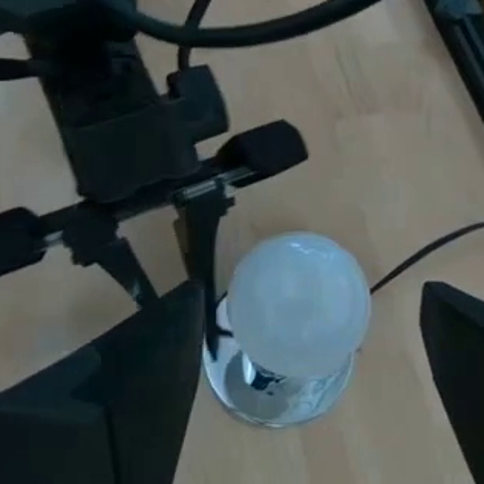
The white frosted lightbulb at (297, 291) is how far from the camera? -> Its depth is about 20.0 cm.
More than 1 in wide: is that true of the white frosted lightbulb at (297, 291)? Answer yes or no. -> Yes
